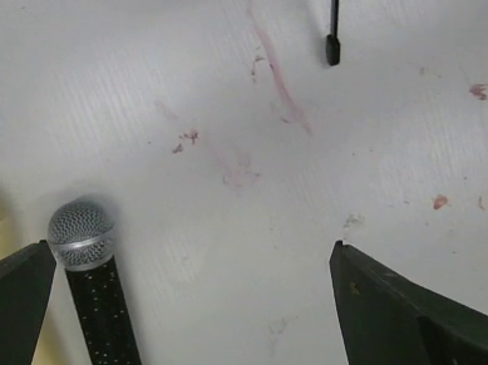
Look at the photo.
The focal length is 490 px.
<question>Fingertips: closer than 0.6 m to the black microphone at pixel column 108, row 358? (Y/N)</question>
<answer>Y</answer>
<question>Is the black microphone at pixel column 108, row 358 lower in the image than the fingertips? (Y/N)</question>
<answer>Y</answer>
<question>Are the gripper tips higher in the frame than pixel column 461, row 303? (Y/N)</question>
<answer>Y</answer>
